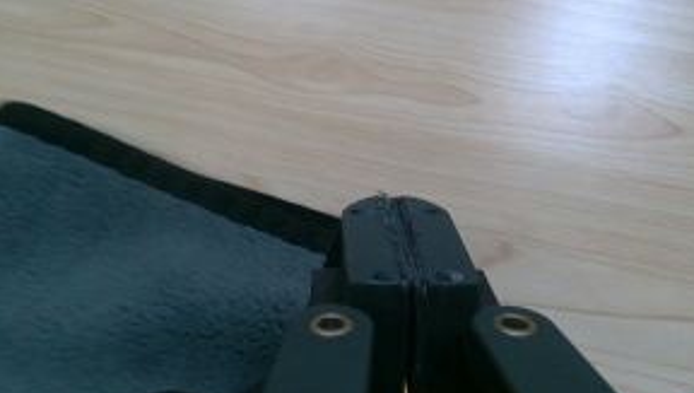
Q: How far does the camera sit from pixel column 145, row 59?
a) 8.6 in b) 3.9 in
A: a)
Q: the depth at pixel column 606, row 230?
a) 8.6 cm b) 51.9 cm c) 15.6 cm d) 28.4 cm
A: c)
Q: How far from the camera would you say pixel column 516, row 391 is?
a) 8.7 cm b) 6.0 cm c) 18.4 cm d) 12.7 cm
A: b)
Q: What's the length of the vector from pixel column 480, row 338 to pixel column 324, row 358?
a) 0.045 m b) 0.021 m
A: b)
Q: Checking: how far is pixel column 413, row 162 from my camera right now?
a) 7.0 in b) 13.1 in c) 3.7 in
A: a)
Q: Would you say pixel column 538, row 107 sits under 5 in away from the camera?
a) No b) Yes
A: a)
